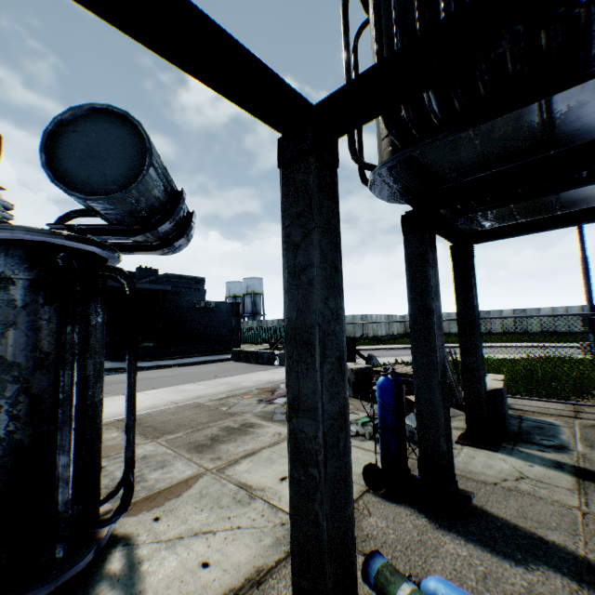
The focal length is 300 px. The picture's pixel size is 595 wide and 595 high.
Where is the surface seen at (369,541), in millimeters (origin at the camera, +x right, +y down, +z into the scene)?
(692, 2344, 2857)

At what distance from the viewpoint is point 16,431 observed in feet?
7.73

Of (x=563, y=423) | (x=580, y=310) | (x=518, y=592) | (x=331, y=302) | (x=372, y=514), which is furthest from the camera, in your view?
(x=580, y=310)

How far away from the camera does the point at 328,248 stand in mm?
2041

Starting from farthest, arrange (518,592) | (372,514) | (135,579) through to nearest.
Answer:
(372,514) > (135,579) > (518,592)

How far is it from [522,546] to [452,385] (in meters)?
5.21

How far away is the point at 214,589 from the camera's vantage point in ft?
7.82

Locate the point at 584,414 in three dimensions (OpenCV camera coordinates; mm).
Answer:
(6195, 2520, 6426)

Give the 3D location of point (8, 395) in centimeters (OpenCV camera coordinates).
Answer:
(-229, 78, 236)

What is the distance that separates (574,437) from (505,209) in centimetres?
417

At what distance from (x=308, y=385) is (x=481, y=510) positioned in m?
2.96

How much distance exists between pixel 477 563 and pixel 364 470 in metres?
1.44

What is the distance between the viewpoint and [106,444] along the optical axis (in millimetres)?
5570

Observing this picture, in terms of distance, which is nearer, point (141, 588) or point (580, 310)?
point (141, 588)

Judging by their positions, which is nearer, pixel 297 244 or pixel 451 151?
pixel 297 244

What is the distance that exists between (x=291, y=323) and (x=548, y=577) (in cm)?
294

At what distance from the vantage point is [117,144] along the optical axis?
2.39 meters

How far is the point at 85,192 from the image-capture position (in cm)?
231

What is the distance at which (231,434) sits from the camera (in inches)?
232

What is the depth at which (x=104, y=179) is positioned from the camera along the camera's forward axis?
7.69 ft

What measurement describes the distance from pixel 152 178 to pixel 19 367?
73.9 inches

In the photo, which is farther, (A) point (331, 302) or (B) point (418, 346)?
(B) point (418, 346)

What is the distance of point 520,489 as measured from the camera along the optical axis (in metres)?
3.65
